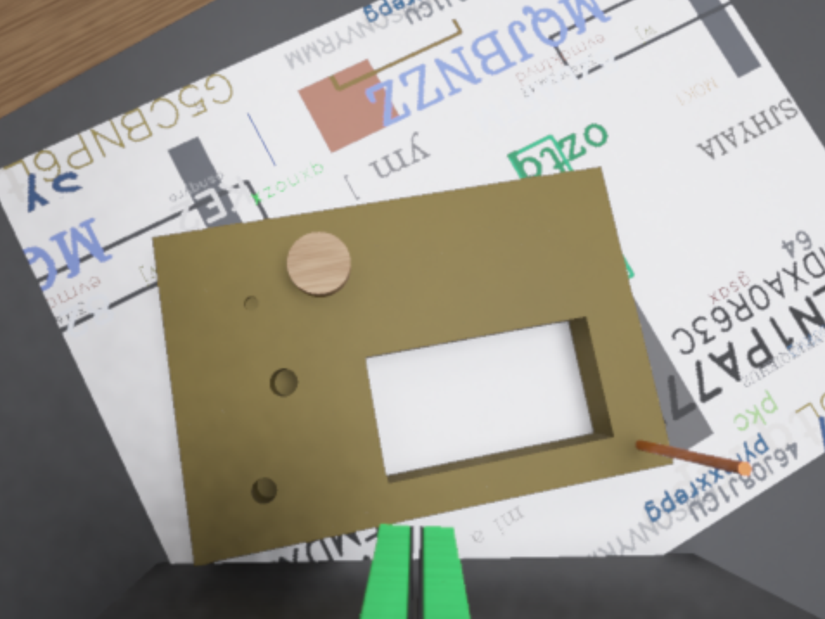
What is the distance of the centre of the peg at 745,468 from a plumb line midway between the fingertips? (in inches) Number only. 4.3
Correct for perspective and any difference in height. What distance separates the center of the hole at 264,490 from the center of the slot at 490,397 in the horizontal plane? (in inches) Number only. 3.9
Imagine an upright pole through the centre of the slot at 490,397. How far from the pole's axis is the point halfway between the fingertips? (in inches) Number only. 2.0
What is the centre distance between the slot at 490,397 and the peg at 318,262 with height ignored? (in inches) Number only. 3.6
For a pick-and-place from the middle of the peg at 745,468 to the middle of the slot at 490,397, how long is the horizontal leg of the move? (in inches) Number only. 2.6
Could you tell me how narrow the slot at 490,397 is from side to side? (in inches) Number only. 2.1
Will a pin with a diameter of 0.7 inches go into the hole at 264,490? Nope.
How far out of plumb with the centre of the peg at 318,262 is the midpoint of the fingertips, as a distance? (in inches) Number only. 3.2
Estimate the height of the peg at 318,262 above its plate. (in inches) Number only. 0.4
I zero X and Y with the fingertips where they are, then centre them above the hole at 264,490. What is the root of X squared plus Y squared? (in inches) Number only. 1.9
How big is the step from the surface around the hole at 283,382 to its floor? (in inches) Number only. 0.6
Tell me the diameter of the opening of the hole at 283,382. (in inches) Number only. 0.5
